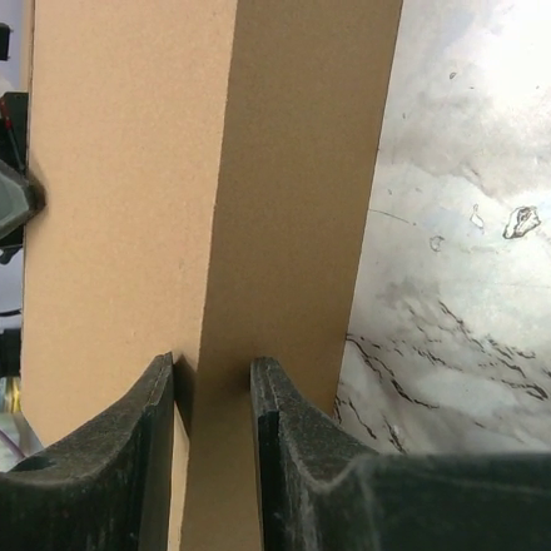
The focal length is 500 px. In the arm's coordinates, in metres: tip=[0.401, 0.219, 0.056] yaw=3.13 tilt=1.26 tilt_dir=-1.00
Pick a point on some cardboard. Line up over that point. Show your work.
Cardboard: at (204, 130)
Going straight down, the gripper lands at: (312, 357)
Gap right in the picture: about 0.014 m (measured parallel to the ground, though from here the point appears left of the landing spot)
Gap up in the picture: about 0.064 m
Picture right, in the arm's axes = (cos(yaw), sin(yaw)) = (cos(3.13), sin(3.13)) = (-1.000, 0.012)
Picture up, in the arm's axes = (-sin(yaw), cos(yaw)) = (-0.012, -1.000)
Move = gap right * picture right + gap up * picture up = 0.014 * (-1.000, 0.012) + 0.064 * (-0.012, -1.000) = (-0.015, -0.064) m
Goal = tip + move = (0.401, 0.219) + (-0.015, -0.064) = (0.386, 0.155) m
Length of the move = sqrt((-0.015)^2 + (-0.064)^2) = 0.066 m
Lined up to begin with (within 0.02 m)? 0.066 >= 0.02, so no
